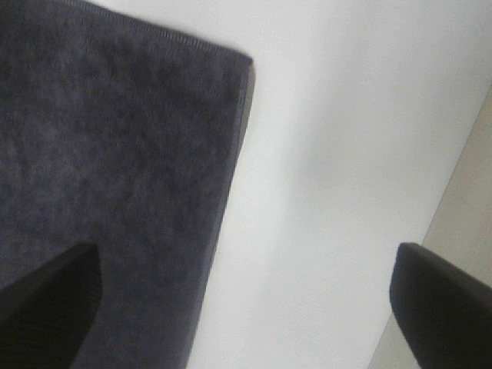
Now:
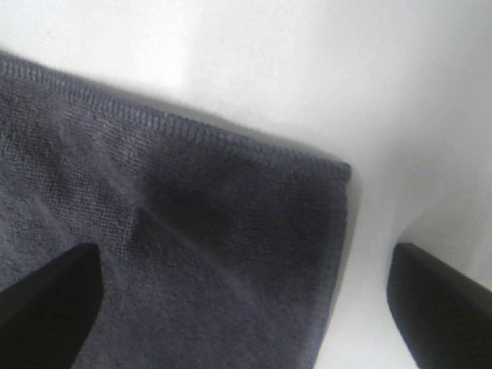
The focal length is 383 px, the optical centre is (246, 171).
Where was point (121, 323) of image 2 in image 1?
[132, 152]
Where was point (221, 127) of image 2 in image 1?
[193, 35]
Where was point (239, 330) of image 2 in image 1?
[198, 151]
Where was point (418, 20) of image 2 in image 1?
out of view
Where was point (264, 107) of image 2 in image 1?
[214, 25]
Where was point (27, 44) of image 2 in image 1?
out of view
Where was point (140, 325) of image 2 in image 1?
[143, 153]
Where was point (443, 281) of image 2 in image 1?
on the gripper
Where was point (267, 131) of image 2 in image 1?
[216, 38]
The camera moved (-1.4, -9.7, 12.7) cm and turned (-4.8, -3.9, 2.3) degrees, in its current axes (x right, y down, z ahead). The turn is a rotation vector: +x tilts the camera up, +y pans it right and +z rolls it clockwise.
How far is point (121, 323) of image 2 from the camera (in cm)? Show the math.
Match in image 1: (132, 152)
Lens distortion: small
With the camera's turn undone = (132, 152) rotated by (4.8, 3.9, -2.3) degrees = (158, 124)
Shift in y = 124 - 323 = -199 px
Pixels from centre = 124 - 171 = -47 px
Depth = (focal length × move down - pixels from centre × move ahead) / shift = (383 × (-9.7) - (-47) × 12.7) / (-199) = (-3715.1 - (-596.9)) / (-199) = -3118.2 / (-199) = 15.7 cm
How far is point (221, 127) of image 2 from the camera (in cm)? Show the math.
Match in image 1: (193, 35)
Lens distortion: small
With the camera's turn undone = (193, 35) rotated by (4.8, 3.9, -2.3) degrees = (212, 1)
Shift in y = 1 - 127 = -126 px
Pixels from centre = 1 - 171 = -170 px
Depth = (focal length × move down - pixels from centre × move ahead) / shift = (383 × (-9.7) - (-170) × 12.7) / (-126) = (-3715.1 - (-2159)) / (-126) = -1556.1 / (-126) = 12.3 cm
